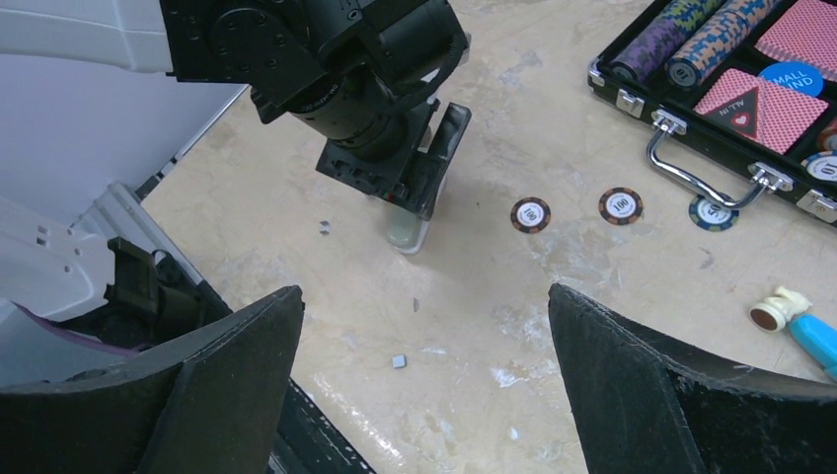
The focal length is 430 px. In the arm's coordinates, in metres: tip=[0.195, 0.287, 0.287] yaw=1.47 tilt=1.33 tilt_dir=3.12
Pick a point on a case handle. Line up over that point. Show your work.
Case handle: pixel (768, 180)
Going straight down, the gripper lands at: (512, 414)
Error right in the image ≈ 0.235 m
Error up in the image ≈ 0.169 m
Image right, in the arm's axes = (cos(yaw), sin(yaw)) = (cos(1.47), sin(1.47)) = (0.101, 0.995)
Image up, in the arm's axes = (-sin(yaw), cos(yaw)) = (-0.995, 0.101)
Move = error right * image right + error up * image up = 0.235 * (0.101, 0.995) + 0.169 * (-0.995, 0.101) = (-0.144, 0.251) m
New position = tip + move = (0.195, 0.287) + (-0.144, 0.251) = (0.051, 0.538) m
Distance to move = sqrt((-0.144)^2 + 0.251^2) = 0.289 m
Lined up already (within 0.02 m)? 0.289 >= 0.02, so no
